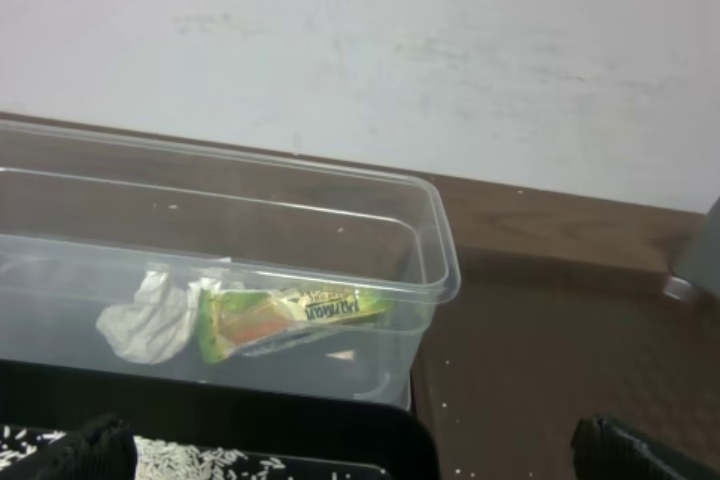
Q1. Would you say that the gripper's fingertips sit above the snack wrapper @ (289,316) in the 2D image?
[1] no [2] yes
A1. [1]

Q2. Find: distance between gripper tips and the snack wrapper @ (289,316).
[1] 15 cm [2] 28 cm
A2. [1]

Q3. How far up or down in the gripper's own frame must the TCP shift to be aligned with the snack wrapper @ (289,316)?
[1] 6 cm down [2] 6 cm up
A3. [1]

